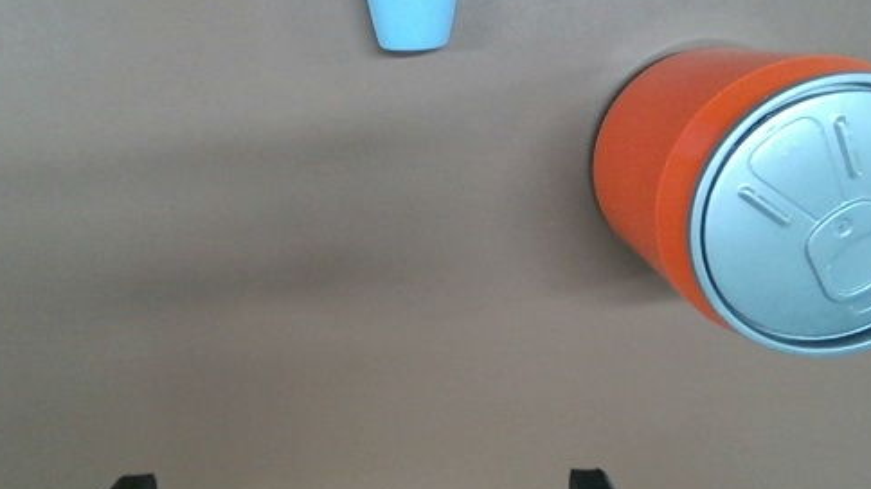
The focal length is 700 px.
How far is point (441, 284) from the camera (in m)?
0.619
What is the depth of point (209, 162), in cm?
59.1
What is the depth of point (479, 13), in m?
0.555
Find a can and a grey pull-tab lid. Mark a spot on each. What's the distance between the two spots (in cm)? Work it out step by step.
Can: pixel (799, 189), depth ≈ 38.4 cm
Grey pull-tab lid: pixel (835, 211), depth ≈ 38.6 cm
Gap across the image ≈ 2.5 cm
Depth gap = 38.6 − 38.4 = 0.2 cm
Distance = √(gap across the image² + depth gap²) = √(2.5² + 0.2²) = 2.5 cm
